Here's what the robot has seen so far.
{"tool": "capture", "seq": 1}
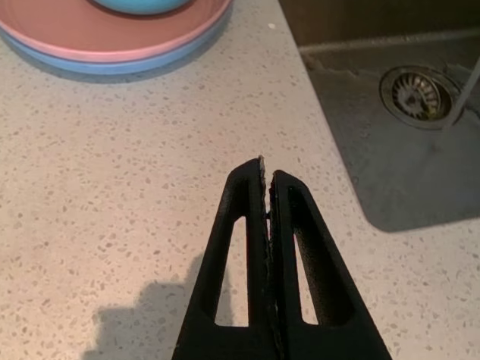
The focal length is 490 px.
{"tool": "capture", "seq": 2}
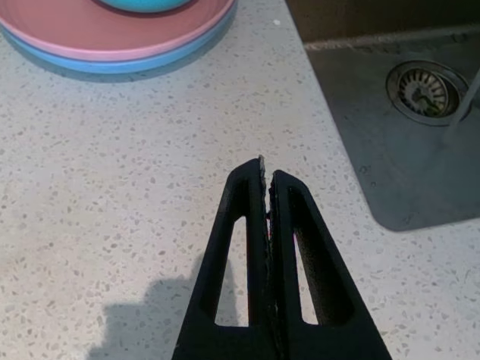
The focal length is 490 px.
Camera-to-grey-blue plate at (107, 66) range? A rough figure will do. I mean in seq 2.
roughly 0.32 m
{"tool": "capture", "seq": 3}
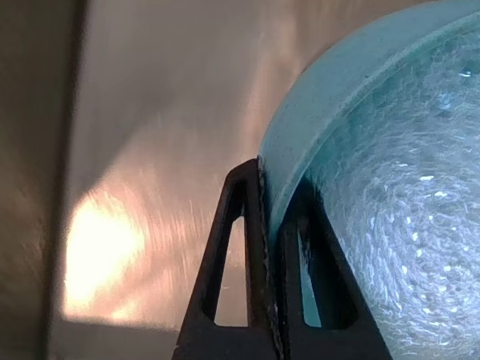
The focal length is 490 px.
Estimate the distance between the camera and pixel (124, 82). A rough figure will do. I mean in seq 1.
roughly 0.34 m
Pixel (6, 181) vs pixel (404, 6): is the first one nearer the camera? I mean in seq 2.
yes
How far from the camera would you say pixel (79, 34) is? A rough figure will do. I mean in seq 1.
roughly 0.36 m
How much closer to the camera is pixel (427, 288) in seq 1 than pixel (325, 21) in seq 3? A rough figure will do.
0.13 m
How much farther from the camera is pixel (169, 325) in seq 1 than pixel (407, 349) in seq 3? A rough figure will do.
0.11 m
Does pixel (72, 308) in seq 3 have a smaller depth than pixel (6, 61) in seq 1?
no
